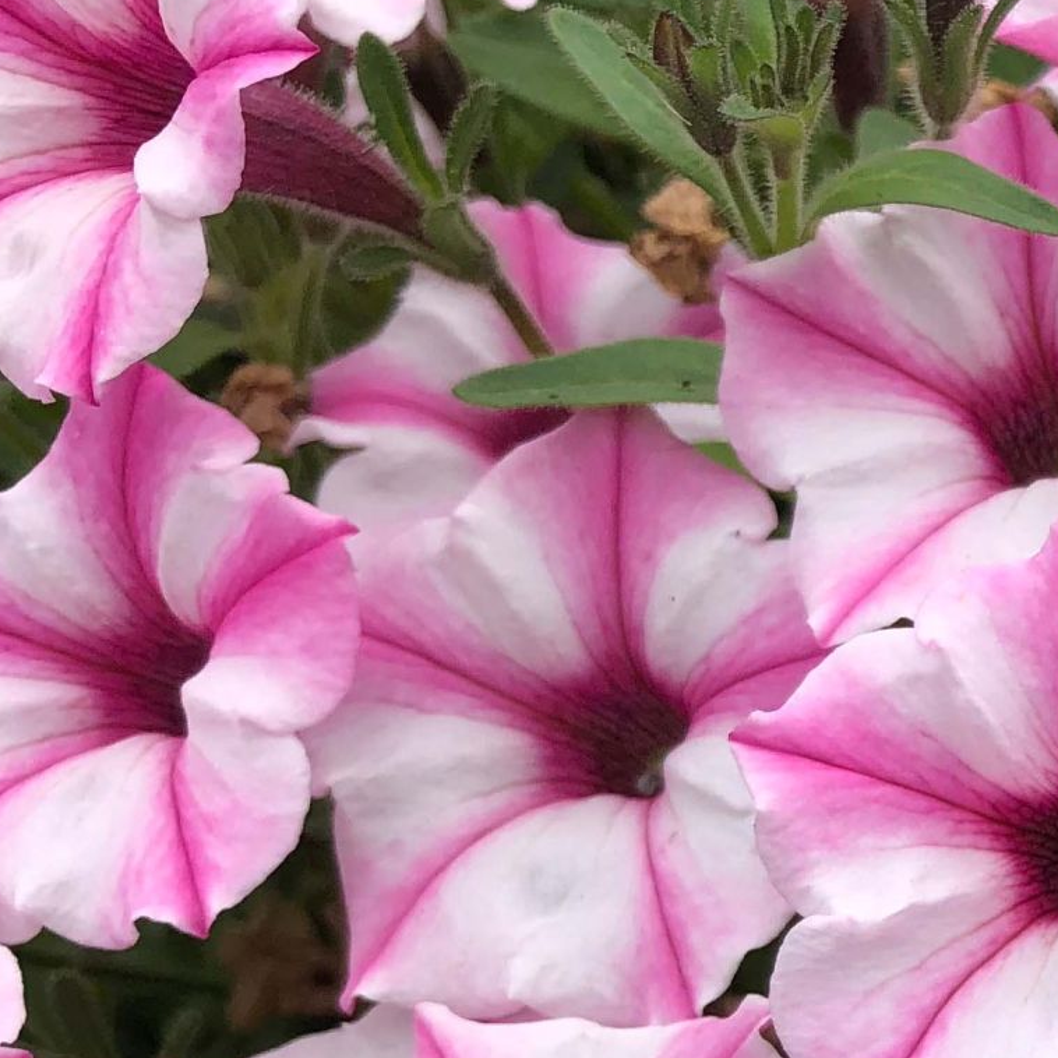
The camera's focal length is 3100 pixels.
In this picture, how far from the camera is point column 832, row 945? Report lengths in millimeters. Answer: Around 261 millimeters
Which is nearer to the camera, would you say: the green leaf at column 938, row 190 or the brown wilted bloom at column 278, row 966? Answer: The green leaf
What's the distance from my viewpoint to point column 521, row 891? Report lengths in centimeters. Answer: Around 28.8 centimeters
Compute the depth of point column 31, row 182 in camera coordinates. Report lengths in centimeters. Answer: Around 29.3 centimeters
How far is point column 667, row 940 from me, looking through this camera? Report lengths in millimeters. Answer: Around 280 millimeters
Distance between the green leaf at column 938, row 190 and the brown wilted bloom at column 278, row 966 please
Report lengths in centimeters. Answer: Around 11.2 centimeters
